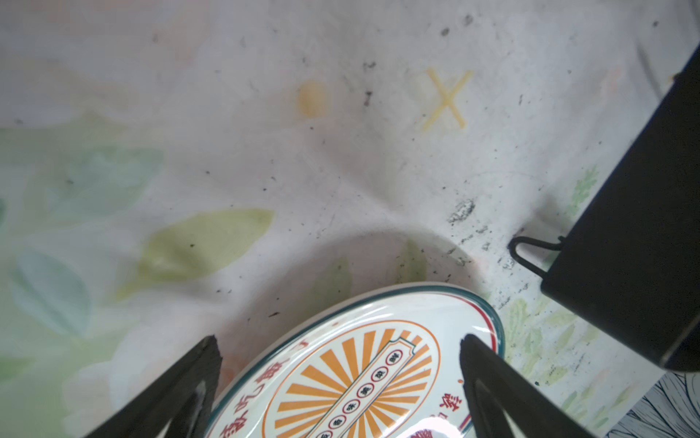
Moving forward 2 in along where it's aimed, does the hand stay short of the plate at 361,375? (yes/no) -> no
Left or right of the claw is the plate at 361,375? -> Right, I think.
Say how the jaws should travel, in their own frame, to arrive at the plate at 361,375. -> Shift 0.5 in to the right, 2.7 in down and 1.3 in forward.
